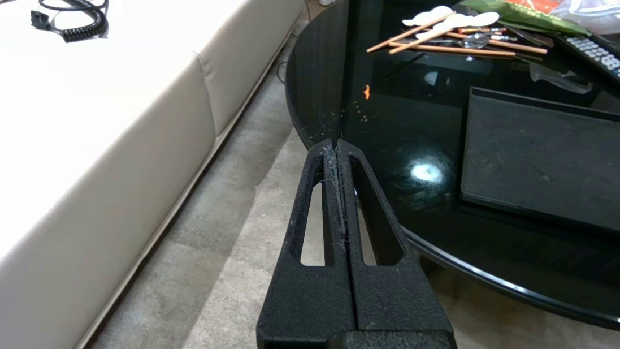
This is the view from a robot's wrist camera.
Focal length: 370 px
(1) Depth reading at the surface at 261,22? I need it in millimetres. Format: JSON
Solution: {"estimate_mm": 1172}
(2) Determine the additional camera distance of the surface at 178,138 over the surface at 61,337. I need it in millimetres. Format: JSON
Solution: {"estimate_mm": 238}
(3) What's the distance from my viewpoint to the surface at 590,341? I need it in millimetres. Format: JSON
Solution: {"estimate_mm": 804}
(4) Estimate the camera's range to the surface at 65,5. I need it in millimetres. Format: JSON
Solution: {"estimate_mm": 964}
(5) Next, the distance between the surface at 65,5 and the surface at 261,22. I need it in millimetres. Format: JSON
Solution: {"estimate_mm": 538}
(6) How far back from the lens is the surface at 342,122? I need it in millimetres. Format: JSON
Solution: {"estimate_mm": 600}
